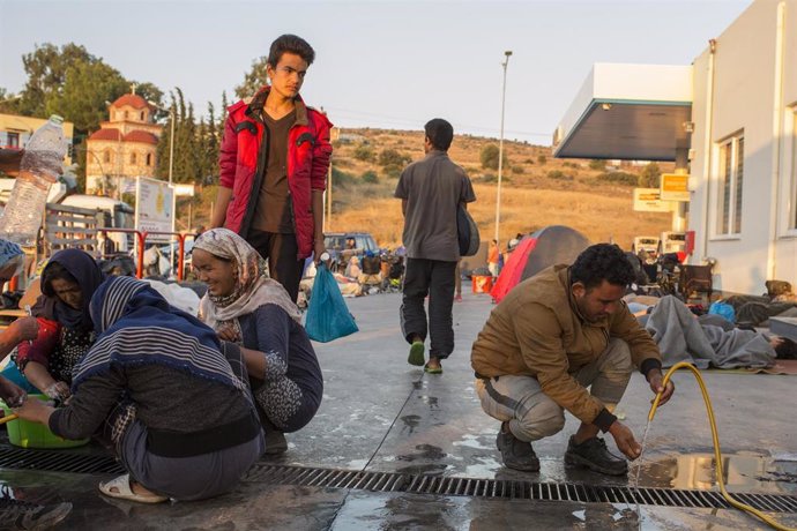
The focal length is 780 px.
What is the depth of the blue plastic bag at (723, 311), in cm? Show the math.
Opposite edges: (709, 307), (736, 318)
True span ≈ 37.8 cm
Apparent span = √((736 − 709)² + (318 − 307)²) = 29 px
Distance = focal length × true span ÷ apparent span = 780 × 37.8 ÷ 29 = 1016.7 cm
